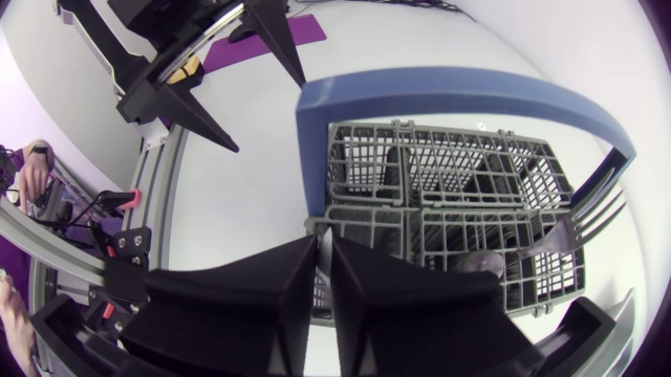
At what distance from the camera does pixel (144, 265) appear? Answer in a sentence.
Pixel (144, 265) sits 21.3 cm from the camera.
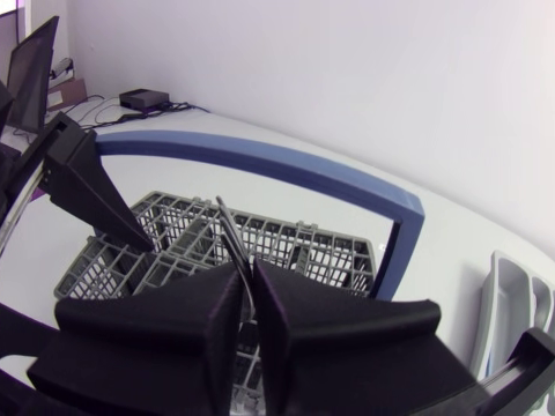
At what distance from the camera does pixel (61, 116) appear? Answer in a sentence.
Pixel (61, 116) sits 11.4 cm from the camera.
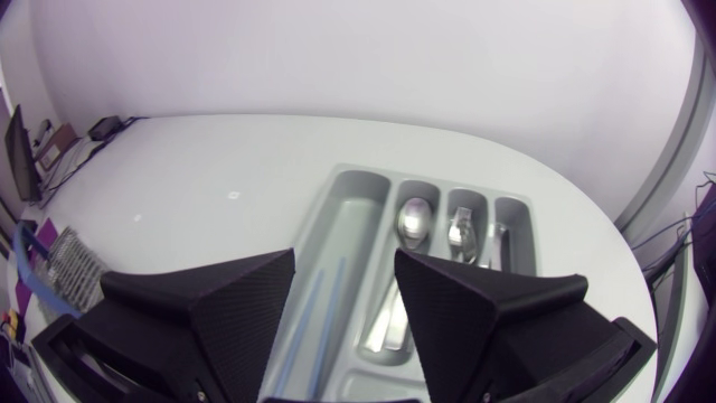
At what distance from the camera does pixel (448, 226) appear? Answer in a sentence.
Pixel (448, 226) sits 31.9 cm from the camera.
